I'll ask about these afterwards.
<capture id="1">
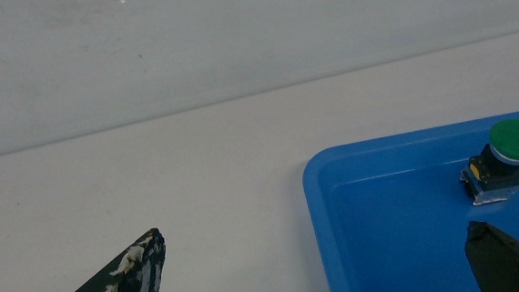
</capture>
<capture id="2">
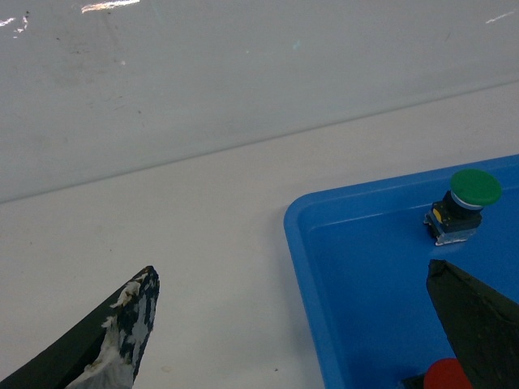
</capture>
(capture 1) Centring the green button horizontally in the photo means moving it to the left.
